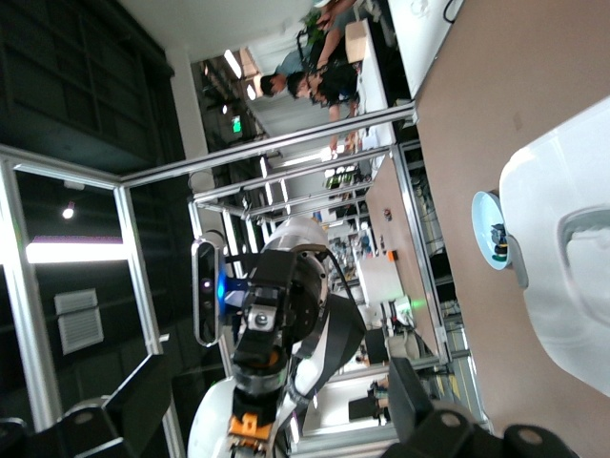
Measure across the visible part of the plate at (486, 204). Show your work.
Real size ≈ 18.1 cm
Opposite edges: (482, 192), (496, 269)
Size in the image = sqrt((496 - 482)^2 + (269 - 192)^2) = 78 px
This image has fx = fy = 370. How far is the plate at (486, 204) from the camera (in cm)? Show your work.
Distance from the camera = focal length * real size / size in the image = 370 * 18.1 / 78 = 85.9 cm
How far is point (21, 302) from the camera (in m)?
0.90
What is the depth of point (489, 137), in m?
0.78
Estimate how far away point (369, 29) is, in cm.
211.9
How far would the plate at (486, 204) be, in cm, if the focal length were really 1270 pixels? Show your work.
Distance from the camera = focal length * real size / size in the image = 1270 * 18.1 / 78 = 294.7 cm
